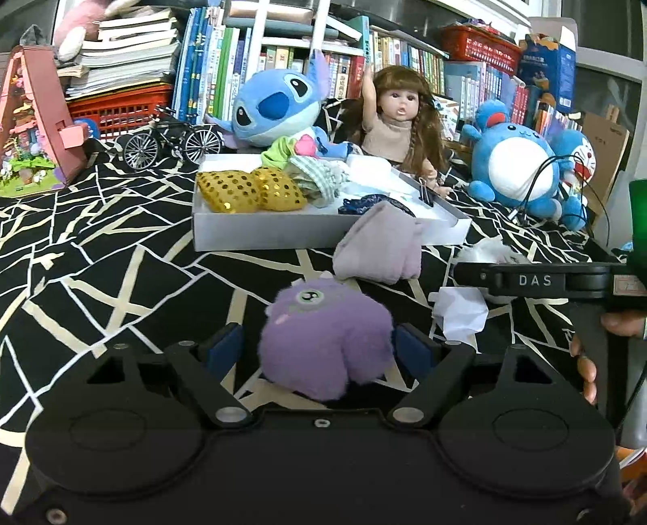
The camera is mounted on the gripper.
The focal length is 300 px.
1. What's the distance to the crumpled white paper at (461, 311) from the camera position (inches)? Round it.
The depth of the crumpled white paper at (461, 311) is 8 in.
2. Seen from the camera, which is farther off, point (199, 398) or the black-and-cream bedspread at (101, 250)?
Looking at point (199, 398) and the black-and-cream bedspread at (101, 250), the one further back is the black-and-cream bedspread at (101, 250).
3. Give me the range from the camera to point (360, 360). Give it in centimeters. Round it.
Measured from the camera, point (360, 360) is 13 cm away.
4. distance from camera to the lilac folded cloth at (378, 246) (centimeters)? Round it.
The lilac folded cloth at (378, 246) sits 22 cm from the camera.
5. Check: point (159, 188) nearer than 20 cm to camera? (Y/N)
N.
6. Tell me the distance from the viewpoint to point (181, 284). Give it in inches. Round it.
From the viewpoint of this photo, point (181, 284) is 8 in away.
